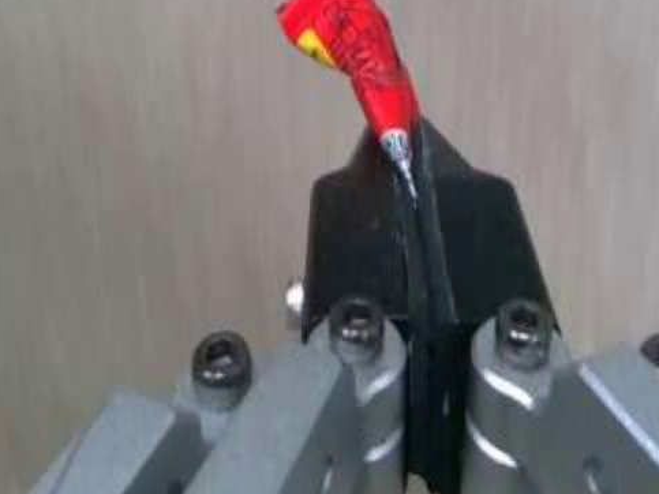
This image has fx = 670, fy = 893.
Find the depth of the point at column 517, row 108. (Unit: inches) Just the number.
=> 14.0
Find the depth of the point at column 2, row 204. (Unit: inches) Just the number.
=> 10.3
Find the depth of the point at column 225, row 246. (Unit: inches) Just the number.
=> 10.4
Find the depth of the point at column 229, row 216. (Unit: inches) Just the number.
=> 10.7
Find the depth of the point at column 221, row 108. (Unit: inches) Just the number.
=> 11.8
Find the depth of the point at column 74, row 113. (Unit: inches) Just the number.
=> 11.1
